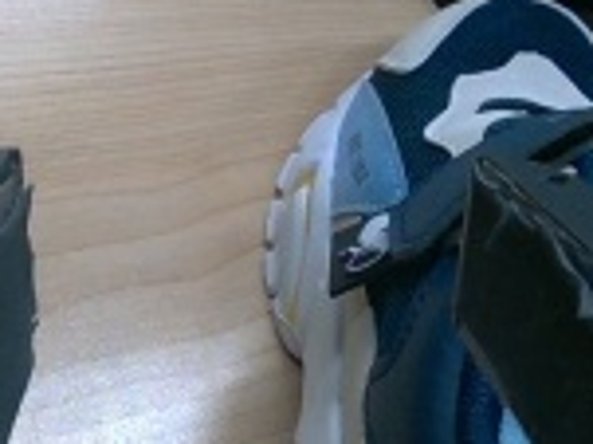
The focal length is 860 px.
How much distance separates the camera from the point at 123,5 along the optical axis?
10.21 inches

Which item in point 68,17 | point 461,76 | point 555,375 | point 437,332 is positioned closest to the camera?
point 555,375

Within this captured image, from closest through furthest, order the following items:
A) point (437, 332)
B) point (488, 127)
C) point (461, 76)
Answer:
point (437, 332) → point (488, 127) → point (461, 76)

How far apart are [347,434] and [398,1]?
19.7 cm

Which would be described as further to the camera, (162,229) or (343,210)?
(162,229)

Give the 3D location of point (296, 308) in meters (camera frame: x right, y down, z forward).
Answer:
(-0.001, 0.020, 0.201)

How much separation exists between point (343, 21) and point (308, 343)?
5.55 inches

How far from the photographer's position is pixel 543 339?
0.089 meters

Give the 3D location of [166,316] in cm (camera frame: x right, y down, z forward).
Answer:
(-3.2, 2.3, 20.3)

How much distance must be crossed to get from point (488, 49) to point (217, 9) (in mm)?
90

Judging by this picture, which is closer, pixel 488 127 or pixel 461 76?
pixel 488 127

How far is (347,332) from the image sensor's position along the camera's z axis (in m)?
0.168

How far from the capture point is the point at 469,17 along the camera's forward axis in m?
0.234

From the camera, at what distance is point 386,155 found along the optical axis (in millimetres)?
193

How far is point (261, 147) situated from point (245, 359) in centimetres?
6.9

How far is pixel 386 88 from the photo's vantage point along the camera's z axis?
214 millimetres

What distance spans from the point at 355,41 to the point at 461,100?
0.298 ft

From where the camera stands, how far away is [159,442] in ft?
0.605

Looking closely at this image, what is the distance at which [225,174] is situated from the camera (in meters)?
0.235

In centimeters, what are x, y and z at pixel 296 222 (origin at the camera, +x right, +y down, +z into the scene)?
(-0.1, 0.0, 21.3)

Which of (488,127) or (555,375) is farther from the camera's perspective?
(488,127)

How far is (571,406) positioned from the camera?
8.4 centimetres

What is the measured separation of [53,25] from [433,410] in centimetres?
17.7
